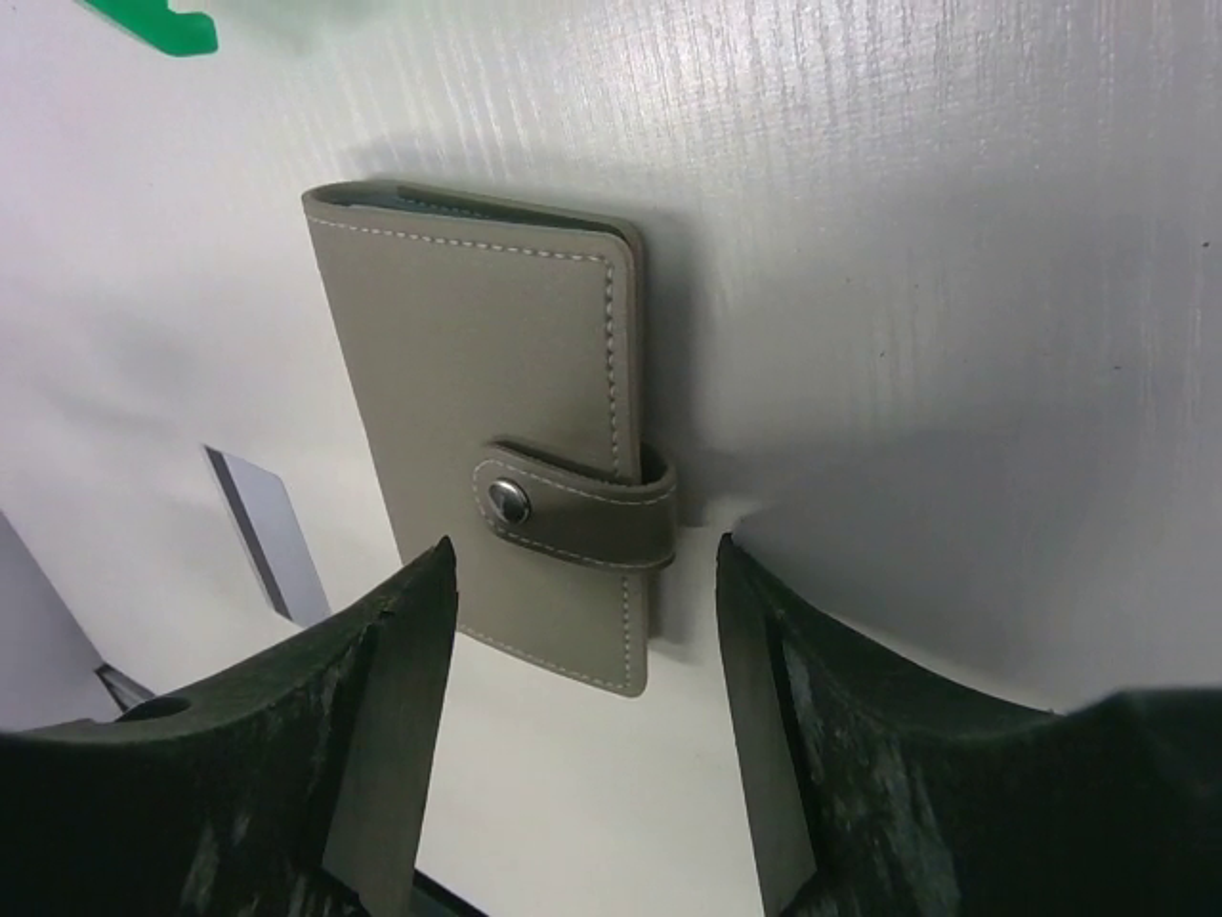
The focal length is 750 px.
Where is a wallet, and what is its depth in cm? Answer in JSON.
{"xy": [485, 314], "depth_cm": 13.1}
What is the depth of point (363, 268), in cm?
14.1
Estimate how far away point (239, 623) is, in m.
0.368
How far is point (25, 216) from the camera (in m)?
0.278
